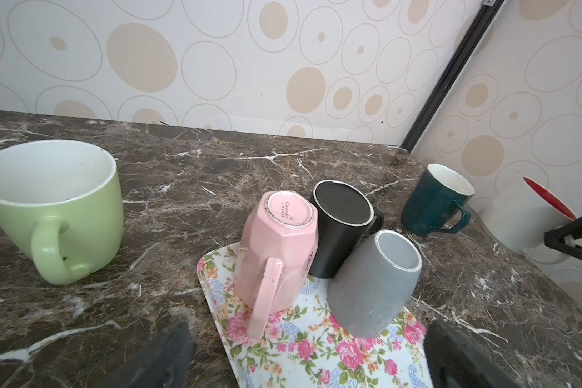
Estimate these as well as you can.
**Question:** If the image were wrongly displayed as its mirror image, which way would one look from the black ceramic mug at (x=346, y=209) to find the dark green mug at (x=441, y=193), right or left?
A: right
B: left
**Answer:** B: left

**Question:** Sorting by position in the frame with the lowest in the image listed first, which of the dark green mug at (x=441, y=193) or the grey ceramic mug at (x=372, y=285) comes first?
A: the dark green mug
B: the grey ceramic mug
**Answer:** B: the grey ceramic mug

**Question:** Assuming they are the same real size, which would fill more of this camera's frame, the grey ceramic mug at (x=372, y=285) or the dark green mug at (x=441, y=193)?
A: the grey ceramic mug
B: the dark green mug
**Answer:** A: the grey ceramic mug

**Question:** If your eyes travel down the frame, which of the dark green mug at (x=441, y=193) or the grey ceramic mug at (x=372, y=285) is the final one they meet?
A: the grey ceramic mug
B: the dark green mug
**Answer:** A: the grey ceramic mug

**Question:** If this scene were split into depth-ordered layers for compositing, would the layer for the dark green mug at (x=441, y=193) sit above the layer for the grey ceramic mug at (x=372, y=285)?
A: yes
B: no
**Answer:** B: no

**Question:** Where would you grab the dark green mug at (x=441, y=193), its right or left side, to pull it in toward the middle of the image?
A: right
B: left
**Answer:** B: left

